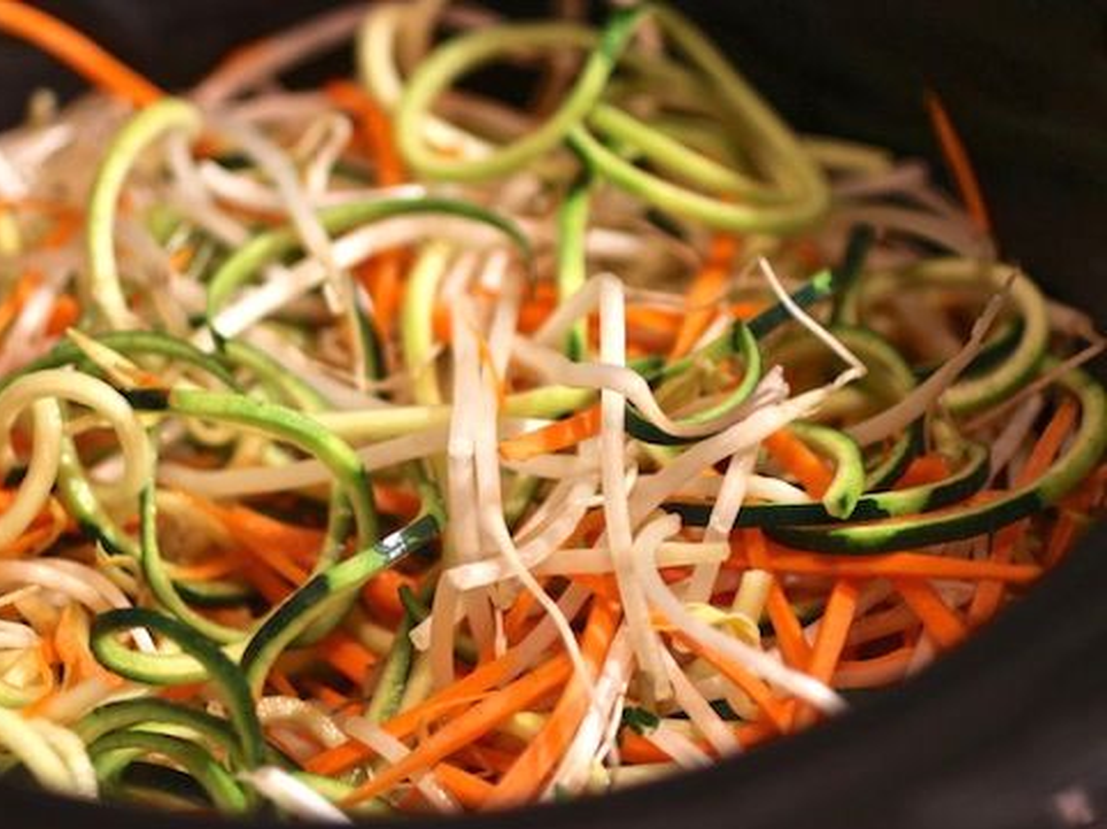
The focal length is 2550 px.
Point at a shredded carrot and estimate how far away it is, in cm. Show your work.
Position in the image: (885, 566)
Edges: (729, 559), (1039, 572)
Size in pixels = √((1039 − 729)² + (572 − 559)²) = 310 px
True size ≈ 5.5 cm
Distance from the camera = focal length × true size / size in pixels = 2550 × 5.5 / 310 = 45.2 cm
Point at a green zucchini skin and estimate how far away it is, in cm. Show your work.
Position in the image: (984, 510)
Edges: (782, 543), (1105, 437)
Size in pixels = √((1105 − 782)² + (543 − 437)²) = 340 px
True size ≈ 6.0 cm
Distance from the camera = focal length × true size / size in pixels = 2550 × 6.0 / 340 = 45.0 cm
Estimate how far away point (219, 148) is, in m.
0.567
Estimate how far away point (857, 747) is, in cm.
37.1
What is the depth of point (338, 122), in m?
0.563
